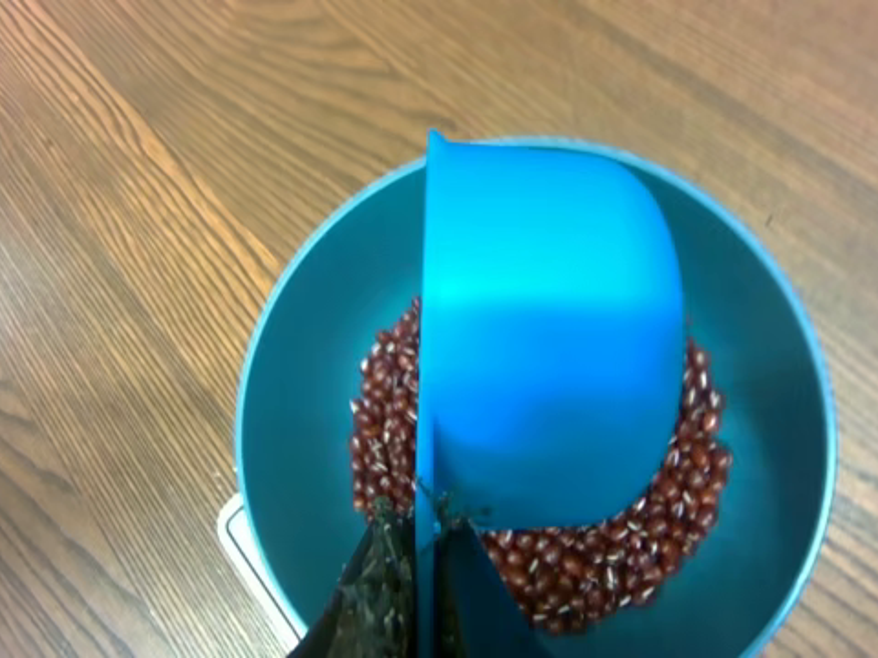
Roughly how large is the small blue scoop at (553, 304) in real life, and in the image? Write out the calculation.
Real size ~ 7.0 cm
Opposite edges: (546, 525), (558, 153)
Size in the image = sqrt((558 - 546)**2 + (525 - 153)**2) = 372 px
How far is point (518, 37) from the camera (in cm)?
31.4
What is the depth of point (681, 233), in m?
0.182
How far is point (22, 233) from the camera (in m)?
0.370
